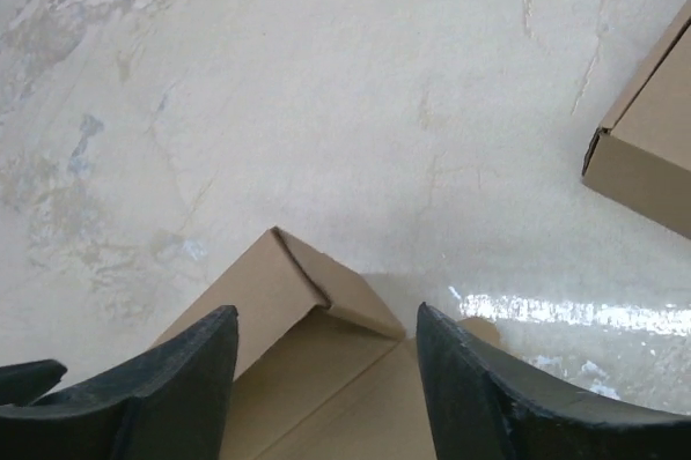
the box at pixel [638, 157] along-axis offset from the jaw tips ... 7.4 cm
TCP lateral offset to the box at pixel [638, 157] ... 13.2 cm right
